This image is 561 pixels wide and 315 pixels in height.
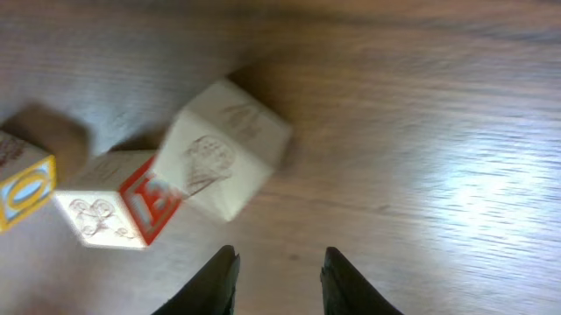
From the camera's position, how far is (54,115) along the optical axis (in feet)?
0.418

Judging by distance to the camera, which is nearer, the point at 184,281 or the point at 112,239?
the point at 112,239

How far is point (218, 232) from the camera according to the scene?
14.4cm

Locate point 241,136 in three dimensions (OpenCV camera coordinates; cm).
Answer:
(-1.1, -0.6, 8.8)

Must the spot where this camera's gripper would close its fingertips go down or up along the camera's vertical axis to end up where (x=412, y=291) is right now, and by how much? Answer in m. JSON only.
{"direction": "down", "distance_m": 0.031}

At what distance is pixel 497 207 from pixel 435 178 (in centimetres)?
2.7

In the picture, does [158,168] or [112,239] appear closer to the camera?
[158,168]

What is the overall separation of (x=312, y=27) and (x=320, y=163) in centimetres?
4.9

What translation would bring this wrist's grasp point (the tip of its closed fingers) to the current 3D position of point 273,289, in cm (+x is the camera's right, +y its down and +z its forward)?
(-0.3, 3.9, 6.4)

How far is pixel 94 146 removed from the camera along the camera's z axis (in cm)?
13.2

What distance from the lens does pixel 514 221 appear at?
108 millimetres

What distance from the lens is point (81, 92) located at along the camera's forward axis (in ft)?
0.388

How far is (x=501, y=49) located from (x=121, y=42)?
0.124 metres

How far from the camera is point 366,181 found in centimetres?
11.2

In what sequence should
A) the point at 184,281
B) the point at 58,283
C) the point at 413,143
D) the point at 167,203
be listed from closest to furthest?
the point at 413,143
the point at 167,203
the point at 184,281
the point at 58,283

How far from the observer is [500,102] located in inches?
3.48

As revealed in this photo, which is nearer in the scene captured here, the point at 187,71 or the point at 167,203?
the point at 187,71

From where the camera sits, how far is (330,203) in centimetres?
12.1

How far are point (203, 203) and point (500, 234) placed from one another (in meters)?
0.115

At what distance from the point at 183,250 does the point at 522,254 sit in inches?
6.23

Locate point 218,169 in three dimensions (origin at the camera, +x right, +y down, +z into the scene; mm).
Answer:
(-18, 4, 87)

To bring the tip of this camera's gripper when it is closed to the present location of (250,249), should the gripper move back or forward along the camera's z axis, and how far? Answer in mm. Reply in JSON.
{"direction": "forward", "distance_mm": 51}

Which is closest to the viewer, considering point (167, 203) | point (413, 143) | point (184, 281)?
point (413, 143)

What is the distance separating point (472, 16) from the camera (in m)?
0.079

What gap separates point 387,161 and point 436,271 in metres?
0.064

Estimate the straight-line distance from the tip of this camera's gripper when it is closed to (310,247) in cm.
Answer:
4.5

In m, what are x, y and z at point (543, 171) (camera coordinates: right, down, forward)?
(0.091, 0.005, 0.096)
